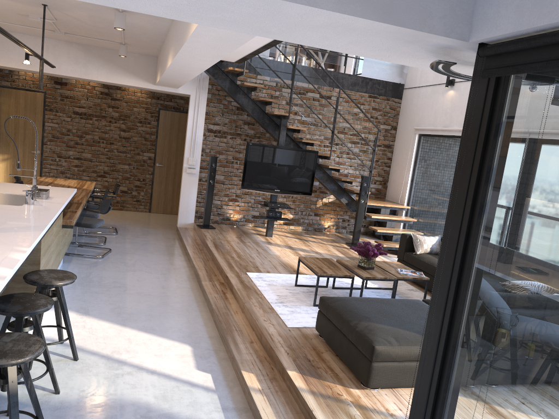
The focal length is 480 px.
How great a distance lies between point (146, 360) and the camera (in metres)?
3.75

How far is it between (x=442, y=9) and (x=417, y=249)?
496 centimetres

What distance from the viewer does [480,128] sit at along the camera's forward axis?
6.17ft

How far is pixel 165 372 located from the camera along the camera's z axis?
362 cm

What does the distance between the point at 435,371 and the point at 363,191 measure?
6.22m

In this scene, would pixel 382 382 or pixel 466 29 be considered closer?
pixel 466 29

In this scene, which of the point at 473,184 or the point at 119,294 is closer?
the point at 473,184

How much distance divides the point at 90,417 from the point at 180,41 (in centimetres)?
286

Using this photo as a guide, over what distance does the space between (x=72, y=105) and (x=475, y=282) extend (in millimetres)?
8978

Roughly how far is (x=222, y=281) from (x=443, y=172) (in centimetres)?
430

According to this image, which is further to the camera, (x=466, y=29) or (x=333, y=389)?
(x=333, y=389)

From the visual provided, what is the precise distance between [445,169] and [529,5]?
666 cm

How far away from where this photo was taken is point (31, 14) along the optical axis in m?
5.61

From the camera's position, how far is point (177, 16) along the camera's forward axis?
198 cm

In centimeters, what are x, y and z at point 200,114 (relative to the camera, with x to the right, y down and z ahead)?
(-134, -173, 817)

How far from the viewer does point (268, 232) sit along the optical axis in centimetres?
806

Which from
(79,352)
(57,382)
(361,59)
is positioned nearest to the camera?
(57,382)

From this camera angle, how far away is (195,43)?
3.55 metres

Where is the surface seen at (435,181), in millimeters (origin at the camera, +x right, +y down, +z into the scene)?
(2616, -588, 8124)

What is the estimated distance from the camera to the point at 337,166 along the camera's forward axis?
8.18 meters

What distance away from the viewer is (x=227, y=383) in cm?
357

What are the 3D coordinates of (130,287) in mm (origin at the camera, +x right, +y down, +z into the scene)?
(-1654, 779, 5361)

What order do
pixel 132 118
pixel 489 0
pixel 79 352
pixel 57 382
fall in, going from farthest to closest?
pixel 132 118, pixel 79 352, pixel 57 382, pixel 489 0
